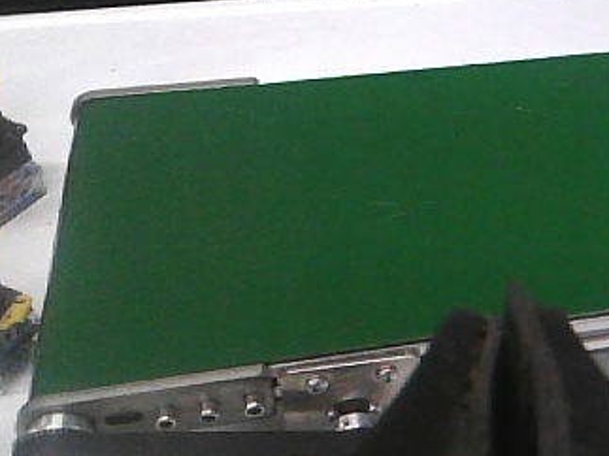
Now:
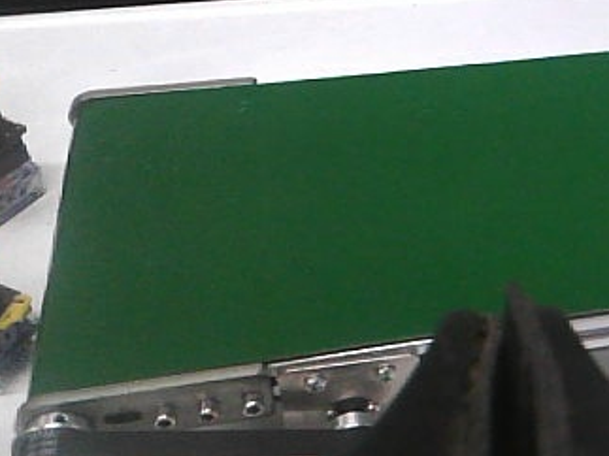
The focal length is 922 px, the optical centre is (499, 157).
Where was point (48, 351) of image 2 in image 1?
[49, 352]
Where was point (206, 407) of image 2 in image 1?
[207, 408]
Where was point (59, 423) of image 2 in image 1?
[60, 423]
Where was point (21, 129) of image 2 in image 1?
[22, 129]
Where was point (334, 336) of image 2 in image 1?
[335, 337]
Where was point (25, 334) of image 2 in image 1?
[26, 335]
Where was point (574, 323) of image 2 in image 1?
[574, 324]
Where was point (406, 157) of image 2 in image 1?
[407, 157]
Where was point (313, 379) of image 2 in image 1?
[315, 380]
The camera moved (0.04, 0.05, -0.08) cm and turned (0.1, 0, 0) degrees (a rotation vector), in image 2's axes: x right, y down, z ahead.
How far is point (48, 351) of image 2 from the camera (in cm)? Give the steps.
Match in image 1: (49, 352)
Lens distortion: small
With the camera's turn undone = (49, 352) rotated by (-0.1, 0, 0) degrees = (49, 354)
Disparity in y = 354 − 351 = 3 px, too small to triangulate
Estimated depth ≈ 31.9 cm
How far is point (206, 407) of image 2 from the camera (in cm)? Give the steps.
Match in image 1: (207, 408)
Lens distortion: small
With the camera's turn undone = (207, 408) rotated by (-0.1, 0, 0) degrees = (207, 410)
Disparity in y = 410 − 407 = 3 px, too small to triangulate
Estimated depth ≈ 31.5 cm
